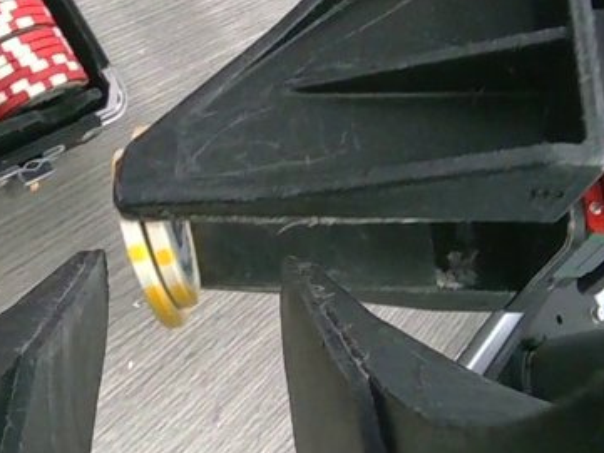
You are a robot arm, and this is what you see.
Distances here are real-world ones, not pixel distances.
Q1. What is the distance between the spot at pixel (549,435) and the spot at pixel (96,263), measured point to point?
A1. approximately 10.9 cm

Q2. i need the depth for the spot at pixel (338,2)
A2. approximately 13.6 cm

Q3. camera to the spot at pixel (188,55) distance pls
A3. approximately 33.8 cm

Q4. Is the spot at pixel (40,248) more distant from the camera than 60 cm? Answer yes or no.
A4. no

